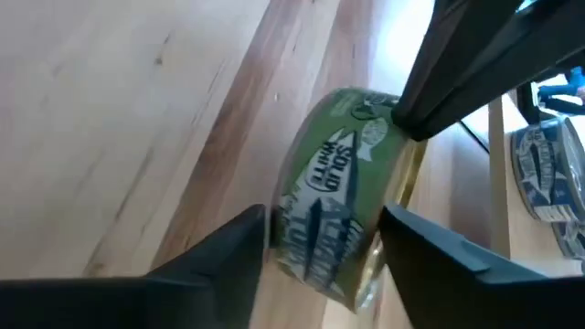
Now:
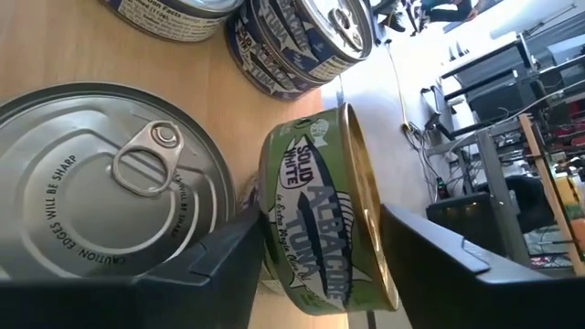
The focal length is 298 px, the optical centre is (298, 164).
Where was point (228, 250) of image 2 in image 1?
on the gripper
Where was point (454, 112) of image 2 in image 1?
hidden
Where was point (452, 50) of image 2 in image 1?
hidden
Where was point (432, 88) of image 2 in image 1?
hidden
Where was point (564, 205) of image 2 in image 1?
out of view
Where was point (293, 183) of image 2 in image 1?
moved
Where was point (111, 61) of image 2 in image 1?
[527, 240]
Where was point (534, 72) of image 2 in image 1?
out of view
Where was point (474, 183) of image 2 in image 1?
hidden
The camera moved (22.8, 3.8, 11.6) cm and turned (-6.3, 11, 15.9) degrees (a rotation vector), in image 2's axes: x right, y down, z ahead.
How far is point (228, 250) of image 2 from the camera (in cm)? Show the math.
In image 1: it moves with the camera, so can't triangulate
Depth: about 6.8 cm
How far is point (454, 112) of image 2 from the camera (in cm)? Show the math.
In image 1: hidden, so can't triangulate
Depth: about 341.0 cm
